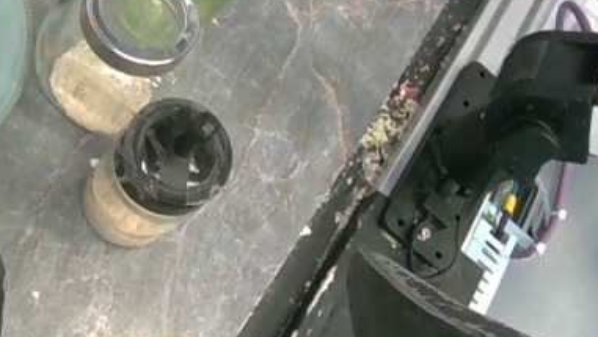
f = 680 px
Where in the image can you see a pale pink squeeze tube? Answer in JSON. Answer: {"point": null}
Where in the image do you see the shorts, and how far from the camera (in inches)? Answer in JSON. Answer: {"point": null, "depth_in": null}
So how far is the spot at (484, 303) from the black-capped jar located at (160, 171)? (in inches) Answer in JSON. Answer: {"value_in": 12.9}
